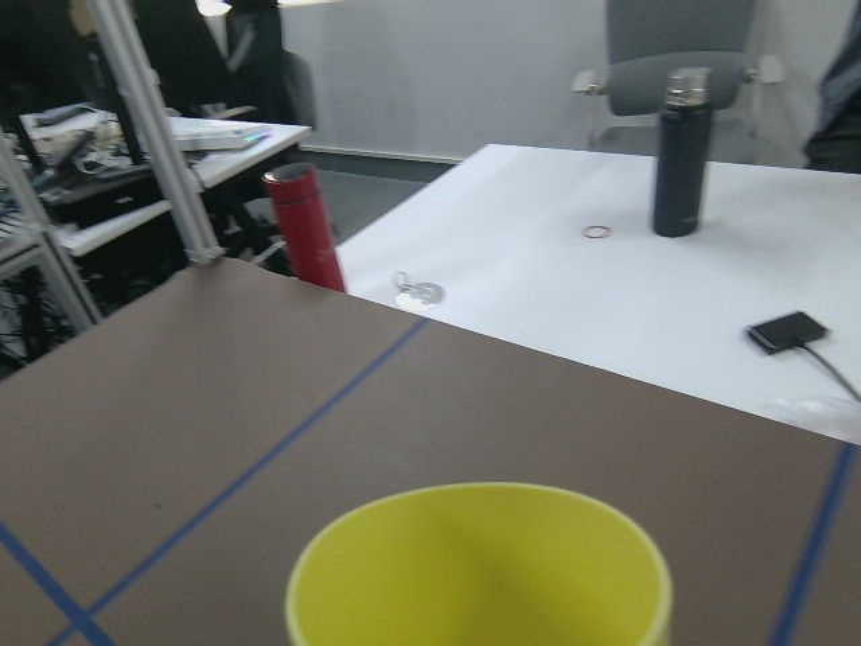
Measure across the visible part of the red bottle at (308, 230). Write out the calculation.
Real span ≈ 5.7 cm
Edges: (285, 238), (330, 223)
Span in the image = √((330 - 285)² + (238 - 223)²) = 47 px
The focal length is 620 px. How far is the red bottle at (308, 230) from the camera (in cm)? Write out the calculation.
Distance from the camera = focal length · real span / span in the image = 620 · 5.7 / 47 = 75.2 cm
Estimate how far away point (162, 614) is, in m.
0.420
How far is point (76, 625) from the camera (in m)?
0.432
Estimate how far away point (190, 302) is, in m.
0.761
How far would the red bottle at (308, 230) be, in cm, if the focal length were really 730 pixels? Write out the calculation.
Distance from the camera = focal length · real span / span in the image = 730 · 5.7 / 47 = 88.5 cm
